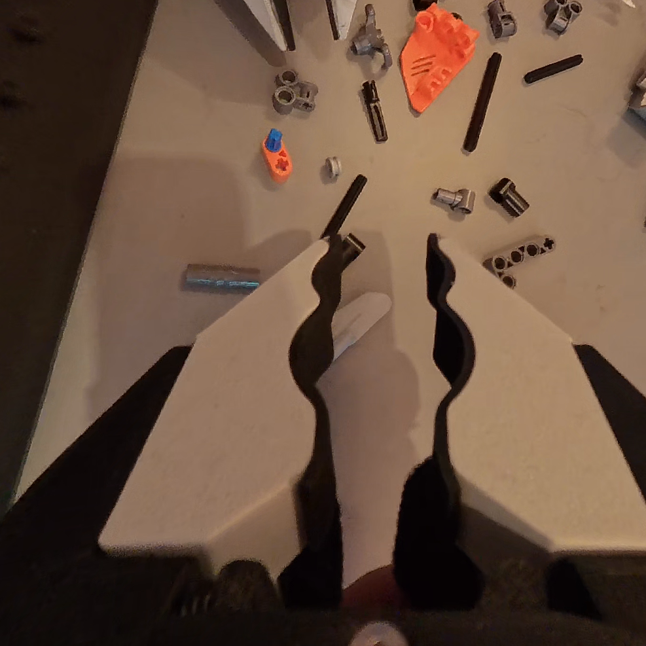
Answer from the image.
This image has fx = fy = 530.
more remote of point <565, 482> and point <605, 310> - Point <605, 310>
point <294, 99> camera range - 193 mm
point <118, 256> or point <633, 237> in front - Point <118, 256>
point <367, 258> to point <145, 60> straight line - 107 mm
range to point <145, 60> - 193 mm
point <367, 258> depth from viewpoint - 201 mm
